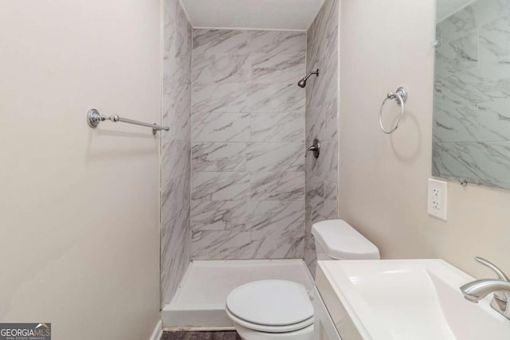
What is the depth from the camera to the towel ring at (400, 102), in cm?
101.1
